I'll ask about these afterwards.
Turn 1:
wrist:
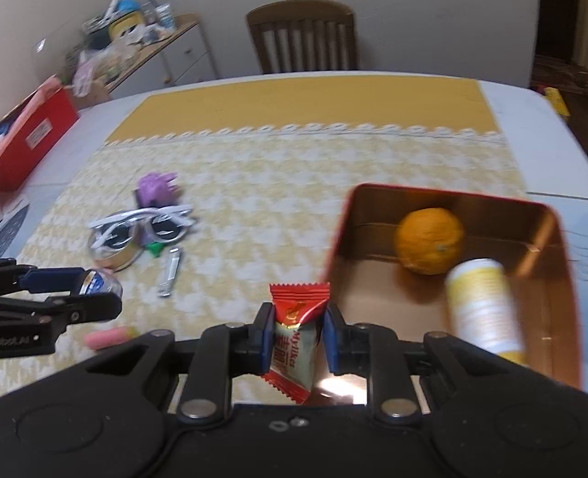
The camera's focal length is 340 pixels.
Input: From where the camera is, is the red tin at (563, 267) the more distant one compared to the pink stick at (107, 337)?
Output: Nope.
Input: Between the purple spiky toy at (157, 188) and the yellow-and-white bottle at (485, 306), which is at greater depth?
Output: The purple spiky toy is the more distant one.
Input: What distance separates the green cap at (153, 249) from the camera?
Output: The green cap at (153, 249) sits about 35.1 cm away.
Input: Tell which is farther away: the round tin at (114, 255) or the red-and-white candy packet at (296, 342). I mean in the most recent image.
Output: The round tin is farther.
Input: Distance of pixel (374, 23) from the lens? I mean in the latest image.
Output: Roughly 100.9 cm.
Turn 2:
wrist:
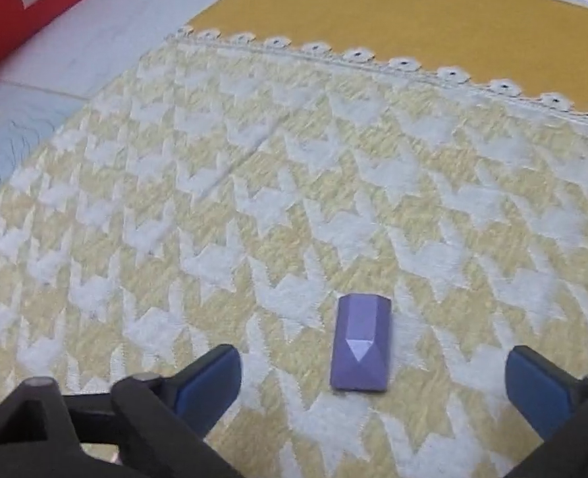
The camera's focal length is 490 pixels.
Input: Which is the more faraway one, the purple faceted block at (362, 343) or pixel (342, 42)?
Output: Pixel (342, 42).
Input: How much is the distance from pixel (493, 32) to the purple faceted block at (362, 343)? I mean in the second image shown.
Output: Somewhere around 28.0 cm.
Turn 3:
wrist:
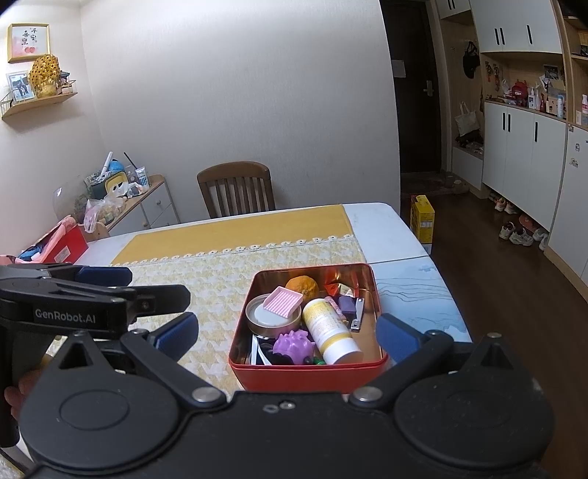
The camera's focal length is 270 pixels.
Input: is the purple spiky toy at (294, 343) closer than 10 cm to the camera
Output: Nope.
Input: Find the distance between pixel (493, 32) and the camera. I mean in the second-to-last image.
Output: Roughly 33.3 cm from the viewpoint.
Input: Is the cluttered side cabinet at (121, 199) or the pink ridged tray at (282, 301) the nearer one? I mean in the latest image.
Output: The pink ridged tray is nearer.
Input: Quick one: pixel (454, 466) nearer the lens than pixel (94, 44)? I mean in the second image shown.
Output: Yep.
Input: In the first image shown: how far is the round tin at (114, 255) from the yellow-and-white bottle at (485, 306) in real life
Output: I'd say 35.5 cm.
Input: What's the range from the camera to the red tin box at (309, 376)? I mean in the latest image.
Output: The red tin box at (309, 376) sits about 27.7 cm away.
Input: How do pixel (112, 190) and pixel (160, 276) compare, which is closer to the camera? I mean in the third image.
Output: Pixel (160, 276) sits closer.
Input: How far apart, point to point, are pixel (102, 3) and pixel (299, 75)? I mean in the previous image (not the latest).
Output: It comes to 35.2 cm.
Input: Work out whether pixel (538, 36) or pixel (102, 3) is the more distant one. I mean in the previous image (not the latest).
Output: Pixel (102, 3), it's more distant.
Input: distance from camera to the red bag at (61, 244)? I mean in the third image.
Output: The depth is 70.1 cm.
